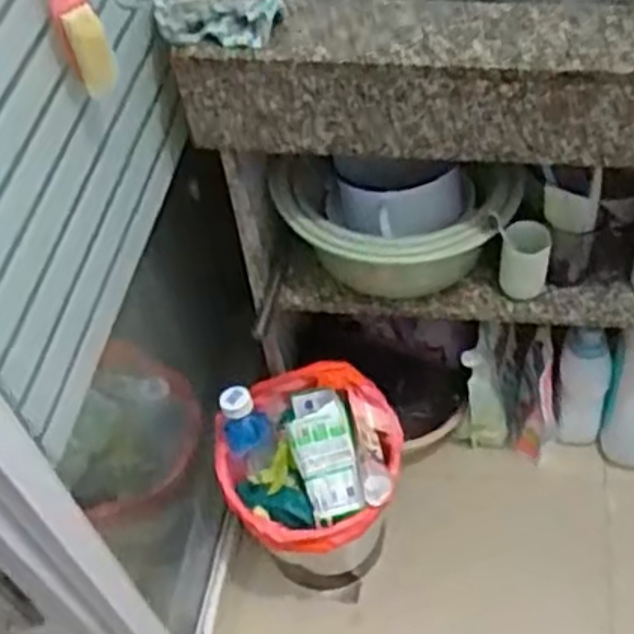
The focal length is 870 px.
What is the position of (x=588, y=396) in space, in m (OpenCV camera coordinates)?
(0.432, 0.127, 1.343)

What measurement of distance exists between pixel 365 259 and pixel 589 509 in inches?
21.72

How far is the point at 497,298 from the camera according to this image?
1.11 metres

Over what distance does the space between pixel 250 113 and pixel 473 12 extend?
244 millimetres

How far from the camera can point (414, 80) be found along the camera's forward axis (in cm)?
84.2

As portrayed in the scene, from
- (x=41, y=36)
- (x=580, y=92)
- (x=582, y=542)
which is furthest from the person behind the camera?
(x=582, y=542)

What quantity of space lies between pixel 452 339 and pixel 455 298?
30.1 cm

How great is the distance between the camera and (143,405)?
1.16 m

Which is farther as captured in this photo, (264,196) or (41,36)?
(264,196)

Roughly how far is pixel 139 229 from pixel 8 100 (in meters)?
0.28

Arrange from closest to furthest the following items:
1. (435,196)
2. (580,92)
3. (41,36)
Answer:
(41,36), (580,92), (435,196)

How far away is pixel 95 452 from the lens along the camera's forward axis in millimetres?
1189

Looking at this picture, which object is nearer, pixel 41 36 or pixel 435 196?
pixel 41 36

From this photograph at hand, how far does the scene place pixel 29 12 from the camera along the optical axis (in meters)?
0.70

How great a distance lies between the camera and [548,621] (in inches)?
50.00

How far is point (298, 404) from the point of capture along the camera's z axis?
118.1 cm

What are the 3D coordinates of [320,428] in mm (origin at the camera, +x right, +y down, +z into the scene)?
(6, 148, 1149)

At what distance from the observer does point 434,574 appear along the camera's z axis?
1319mm

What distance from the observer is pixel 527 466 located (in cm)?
143.3

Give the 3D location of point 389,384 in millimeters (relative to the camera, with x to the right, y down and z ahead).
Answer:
(108, 100, 1271)

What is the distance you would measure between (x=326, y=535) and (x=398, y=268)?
357 millimetres

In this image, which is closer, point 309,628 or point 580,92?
point 580,92

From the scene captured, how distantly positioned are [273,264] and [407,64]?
332 millimetres
